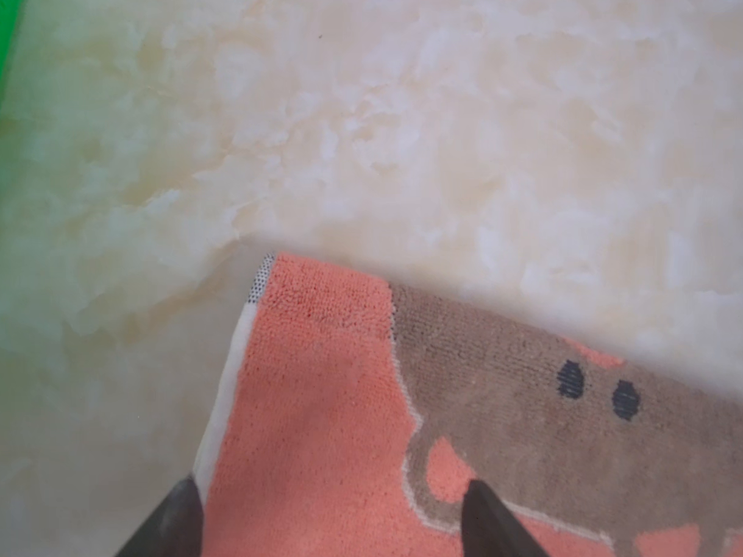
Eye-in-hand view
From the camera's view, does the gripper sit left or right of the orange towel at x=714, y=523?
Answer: left
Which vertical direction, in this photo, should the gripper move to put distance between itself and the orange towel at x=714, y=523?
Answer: up
